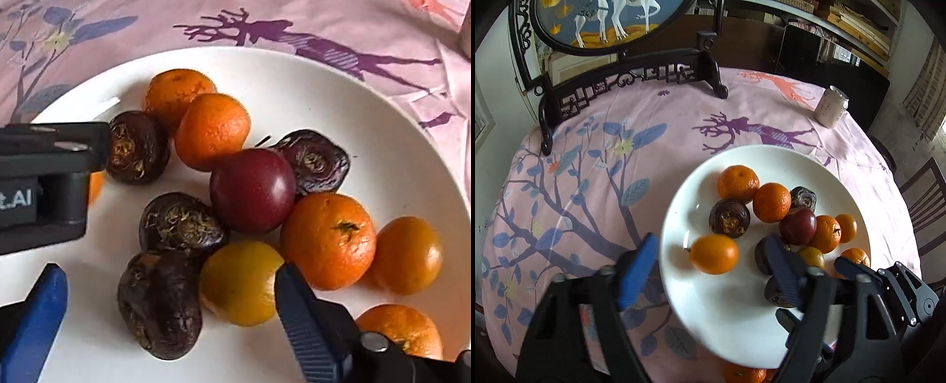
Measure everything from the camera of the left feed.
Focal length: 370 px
[request] distance from camera to the yellow-orange fruit at (240, 282)?
[reply] ~14.1 cm.
[request] From the camera, how far is the dark wrinkled fruit at (159, 303)?
[reply] ~13.3 cm.
[request] Find how much deeper the spot at (188, 73) is than the spot at (227, 109) in this image.
[reply] ~3.0 cm.
[request] What is the distance between the camera and the spot at (196, 98)?
[reply] ~17.9 cm.
[request] Determine whether the spot at (73, 43) or the spot at (200, 350) is closer to the camera.
[reply] The spot at (200, 350).
[request] What's the distance to the spot at (354, 30) from the camera position?
[reply] ~31.5 cm.
[request] From this vantage point, how far off is the spot at (354, 211)?
[reply] ~15.4 cm.
